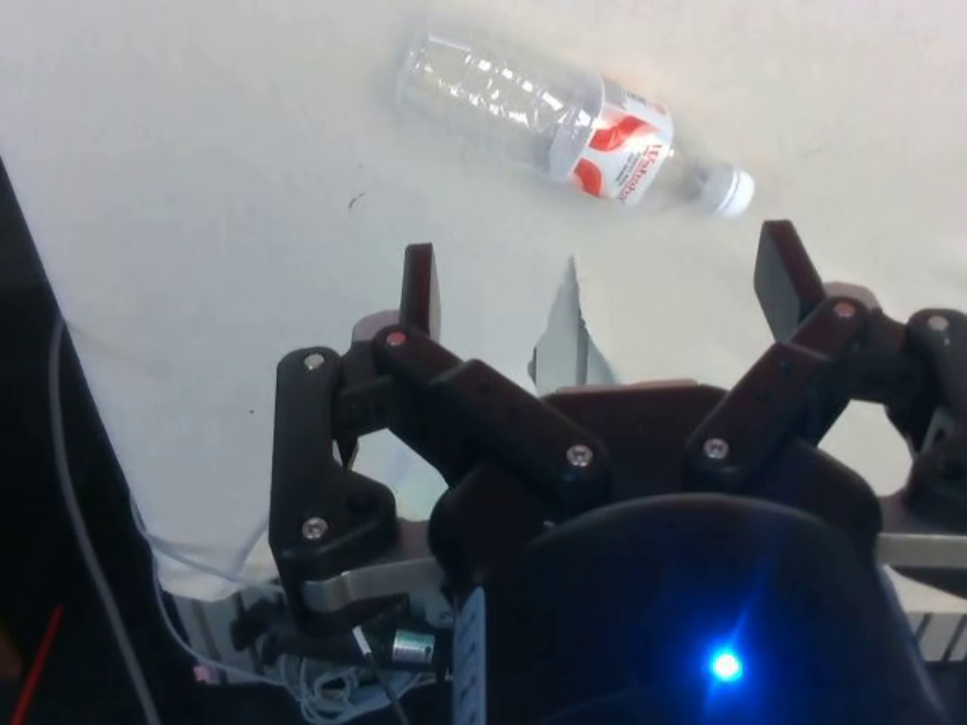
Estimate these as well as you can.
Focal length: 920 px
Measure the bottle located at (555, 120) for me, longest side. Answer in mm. ~228 millimetres
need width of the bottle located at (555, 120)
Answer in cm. ~6.3 centimetres
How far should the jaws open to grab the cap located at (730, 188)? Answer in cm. ~2.9 centimetres
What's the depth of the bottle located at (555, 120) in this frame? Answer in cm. ~54.1 centimetres
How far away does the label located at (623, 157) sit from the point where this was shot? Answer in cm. ~53.3 centimetres
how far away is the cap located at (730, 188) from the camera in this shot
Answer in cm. ~57.1 centimetres
